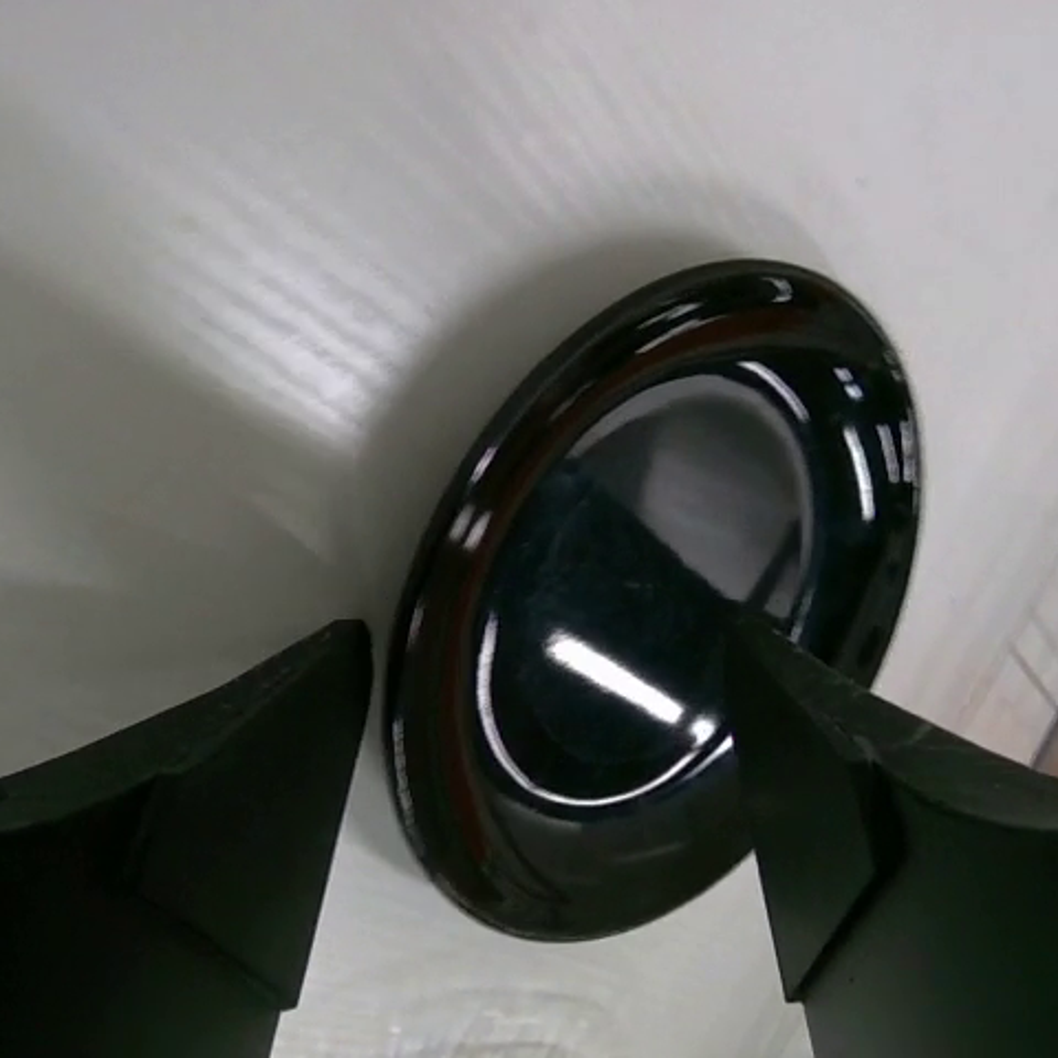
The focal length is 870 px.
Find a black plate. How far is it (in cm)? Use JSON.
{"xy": [704, 461], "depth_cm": 18.0}
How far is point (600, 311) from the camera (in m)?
0.160
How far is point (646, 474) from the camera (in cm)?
17.0
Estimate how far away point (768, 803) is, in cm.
11.5
